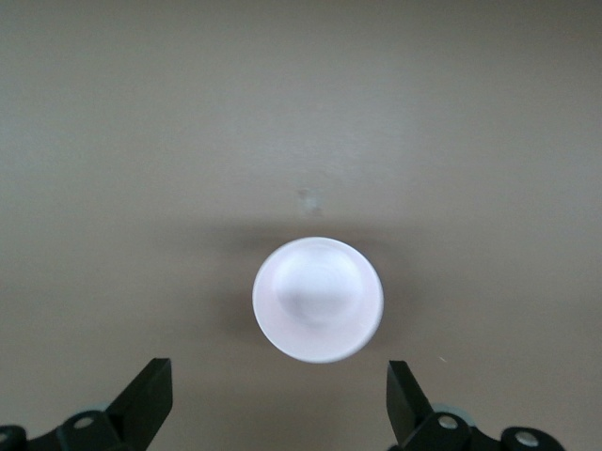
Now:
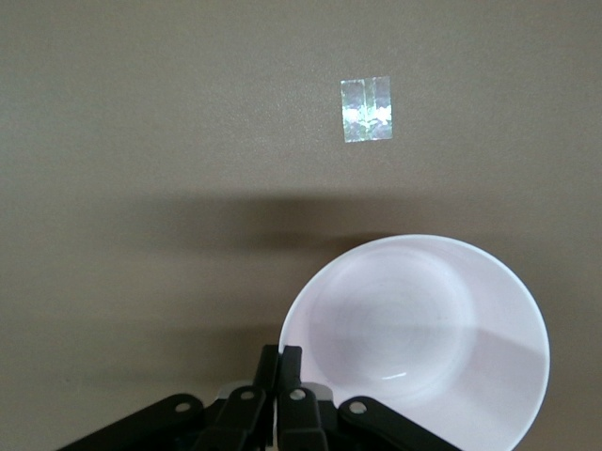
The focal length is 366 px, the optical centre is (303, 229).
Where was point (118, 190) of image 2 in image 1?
[188, 237]
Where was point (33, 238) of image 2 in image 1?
[143, 260]
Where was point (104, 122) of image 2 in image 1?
[183, 204]
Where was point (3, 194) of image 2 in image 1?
[130, 238]
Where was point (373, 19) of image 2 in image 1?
[314, 159]
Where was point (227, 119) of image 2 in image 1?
[243, 204]
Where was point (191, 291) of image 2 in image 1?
[223, 289]
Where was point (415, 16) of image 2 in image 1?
[333, 159]
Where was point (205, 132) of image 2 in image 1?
[233, 210]
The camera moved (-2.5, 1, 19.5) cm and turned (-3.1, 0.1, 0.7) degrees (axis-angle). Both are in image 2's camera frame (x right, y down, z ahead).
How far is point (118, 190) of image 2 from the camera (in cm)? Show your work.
Match in image 1: (188, 237)
Lens distortion: small
Without the rotation = (188, 237) rotated by (3.1, -0.1, -0.7) degrees = (187, 219)
Parallax in x = 187 - 118 = 69 px
Pixels from centre = 187 - 303 = -116 px
Depth = (focal length * move right - pixels from centre * move ahead) / parallax = (366 * (-2.5) - (-116) * 19.5) / 69 = (-915 - (-2262)) / 69 = 1347 / 69 = 19.5 cm
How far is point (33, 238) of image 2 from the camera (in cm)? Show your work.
Match in image 1: (143, 260)
Lens distortion: small
Without the rotation = (143, 260) rotated by (3.1, -0.1, -0.7) degrees = (143, 242)
Parallax in x = 143 - 33 = 110 px
Pixels from centre = 143 - 303 = -160 px
Depth = (focal length * move right - pixels from centre * move ahead) / parallax = (366 * (-2.5) - (-160) * 19.5) / 110 = (-915 - (-3120)) / 110 = 2205 / 110 = 20.0 cm
